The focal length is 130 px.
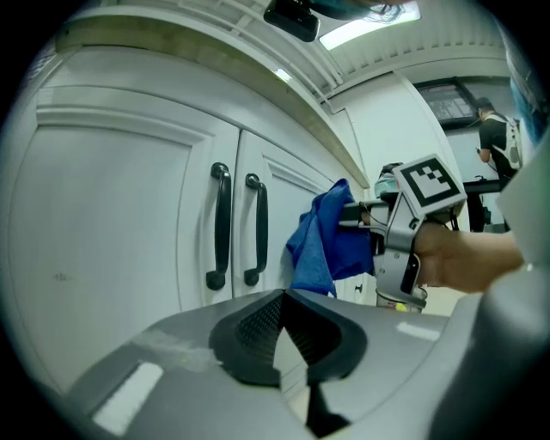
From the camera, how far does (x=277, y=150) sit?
176mm

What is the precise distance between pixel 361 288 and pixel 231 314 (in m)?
0.55

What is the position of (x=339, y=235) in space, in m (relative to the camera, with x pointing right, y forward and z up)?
(0.079, 0.166, -0.015)

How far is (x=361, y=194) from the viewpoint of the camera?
0.53 m

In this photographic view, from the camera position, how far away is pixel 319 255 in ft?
0.51

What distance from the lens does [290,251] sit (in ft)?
0.59

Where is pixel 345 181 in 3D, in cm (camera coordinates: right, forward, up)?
(9.8, 17.9, 6.4)

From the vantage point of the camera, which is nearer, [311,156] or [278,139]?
[278,139]

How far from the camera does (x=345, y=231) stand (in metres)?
0.16

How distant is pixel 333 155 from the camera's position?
33.2 centimetres

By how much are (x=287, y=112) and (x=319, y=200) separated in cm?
18.2

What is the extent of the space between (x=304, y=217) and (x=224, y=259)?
13.8cm

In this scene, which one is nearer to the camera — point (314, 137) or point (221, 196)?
point (221, 196)

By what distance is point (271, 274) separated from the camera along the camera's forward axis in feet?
0.50

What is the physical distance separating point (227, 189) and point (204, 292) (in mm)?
94

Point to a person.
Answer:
[494, 137]

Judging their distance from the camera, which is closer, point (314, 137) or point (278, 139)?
point (278, 139)

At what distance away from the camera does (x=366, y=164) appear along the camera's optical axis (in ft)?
4.29

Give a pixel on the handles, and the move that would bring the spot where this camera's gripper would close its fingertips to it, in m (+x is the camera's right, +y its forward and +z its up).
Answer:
(223, 228), offset (-0.052, -0.013, 0.050)

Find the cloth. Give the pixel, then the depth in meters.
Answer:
[321, 244], 0.163 meters
